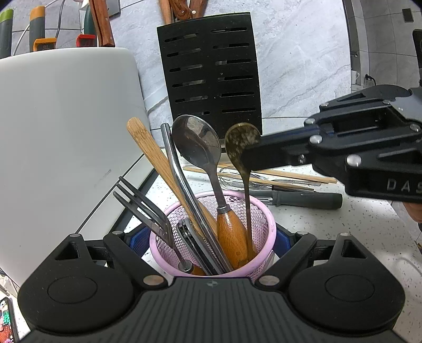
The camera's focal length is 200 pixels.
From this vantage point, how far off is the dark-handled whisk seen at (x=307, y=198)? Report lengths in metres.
Roughly 0.259 metres
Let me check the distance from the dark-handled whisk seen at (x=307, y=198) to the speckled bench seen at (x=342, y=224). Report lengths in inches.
Roughly 2.7 inches
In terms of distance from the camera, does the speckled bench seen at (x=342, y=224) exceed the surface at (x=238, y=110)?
No
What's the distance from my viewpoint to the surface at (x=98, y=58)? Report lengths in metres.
Roughly 0.217 metres
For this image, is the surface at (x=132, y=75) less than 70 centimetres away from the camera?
Yes
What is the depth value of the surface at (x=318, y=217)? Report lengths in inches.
Roughly 9.6 inches
